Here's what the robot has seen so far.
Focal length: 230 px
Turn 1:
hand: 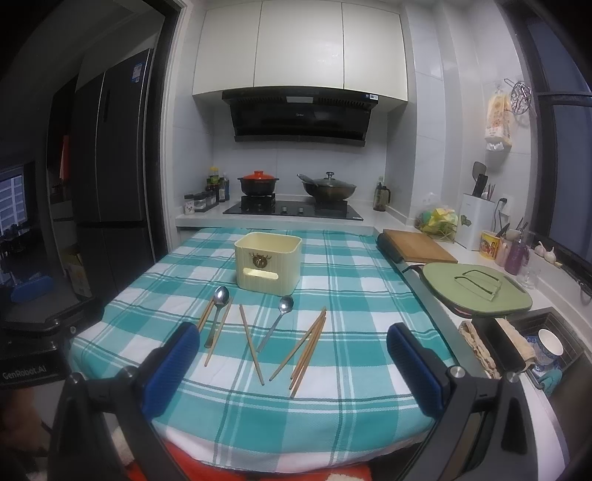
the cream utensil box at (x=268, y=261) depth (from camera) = 55.7 cm
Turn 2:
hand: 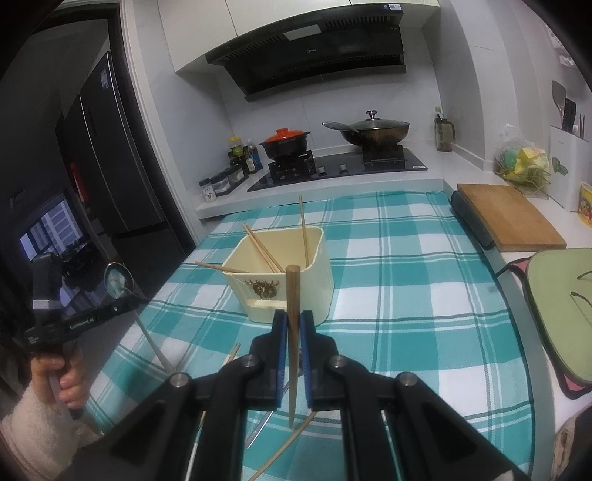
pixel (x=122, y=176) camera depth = 90.8 cm
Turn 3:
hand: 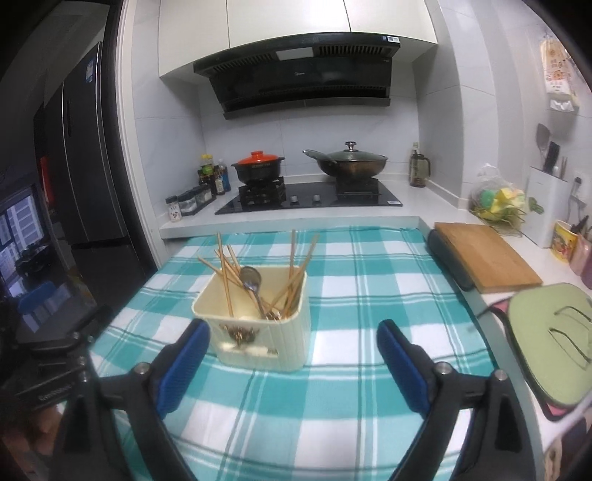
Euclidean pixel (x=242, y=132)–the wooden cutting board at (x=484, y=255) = 127.4 cm
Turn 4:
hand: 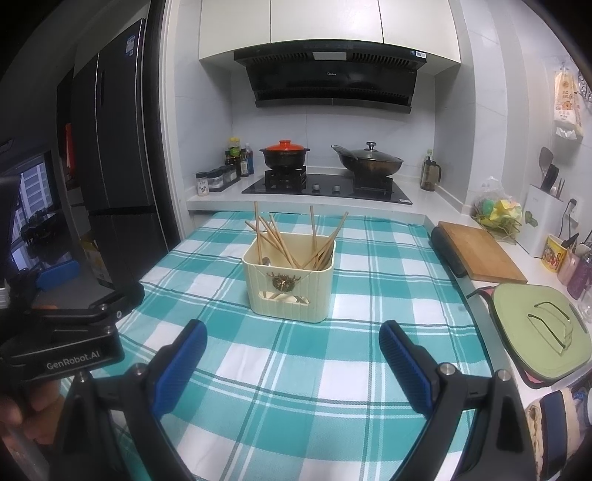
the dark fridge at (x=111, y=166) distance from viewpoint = 87.7 cm
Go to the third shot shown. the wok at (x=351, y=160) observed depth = 78.5 cm
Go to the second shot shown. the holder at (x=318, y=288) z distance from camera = 34.5 cm
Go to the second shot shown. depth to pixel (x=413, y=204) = 61.5 cm
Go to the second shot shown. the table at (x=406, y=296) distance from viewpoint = 36.5 cm
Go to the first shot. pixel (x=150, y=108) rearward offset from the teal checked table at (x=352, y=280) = 12.6 cm
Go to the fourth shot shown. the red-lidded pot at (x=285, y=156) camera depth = 99.7 cm
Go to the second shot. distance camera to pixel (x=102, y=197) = 107.0 cm
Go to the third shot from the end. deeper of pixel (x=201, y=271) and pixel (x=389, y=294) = pixel (x=201, y=271)
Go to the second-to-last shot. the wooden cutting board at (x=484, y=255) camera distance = 38.9 cm
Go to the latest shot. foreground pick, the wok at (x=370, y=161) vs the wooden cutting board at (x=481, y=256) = the wooden cutting board
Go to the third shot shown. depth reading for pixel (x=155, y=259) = 86.5 cm
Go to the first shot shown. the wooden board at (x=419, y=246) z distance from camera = 75.0 cm
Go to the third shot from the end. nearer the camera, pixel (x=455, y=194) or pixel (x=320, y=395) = pixel (x=320, y=395)
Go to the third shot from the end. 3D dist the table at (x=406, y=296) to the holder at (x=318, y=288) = 16.8 cm
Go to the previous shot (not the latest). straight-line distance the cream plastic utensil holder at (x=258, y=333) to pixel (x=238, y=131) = 121.8 cm
